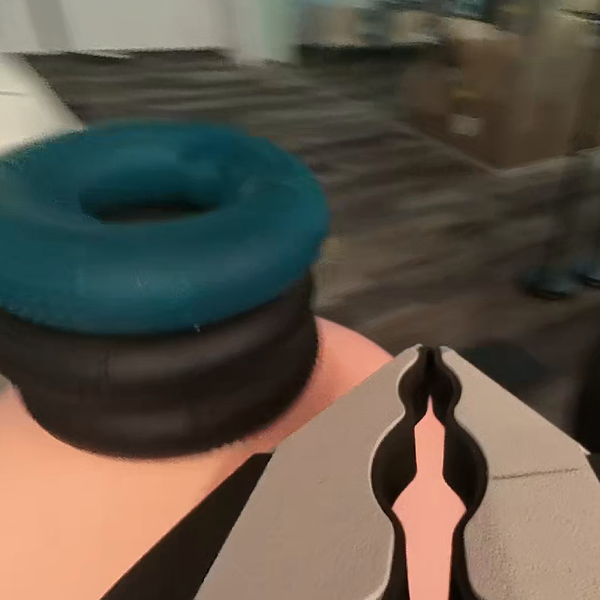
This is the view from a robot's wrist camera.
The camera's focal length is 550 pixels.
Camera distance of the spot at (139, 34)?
Roughly 522.0 cm from the viewpoint.
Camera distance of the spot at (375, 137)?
Roughly 378.9 cm from the viewpoint.
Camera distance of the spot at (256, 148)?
Roughly 15.7 cm from the viewpoint.
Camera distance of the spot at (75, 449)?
Roughly 15.4 cm from the viewpoint.
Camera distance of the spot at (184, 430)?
Roughly 13.8 cm from the viewpoint.
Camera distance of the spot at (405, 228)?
Roughly 265.2 cm from the viewpoint.
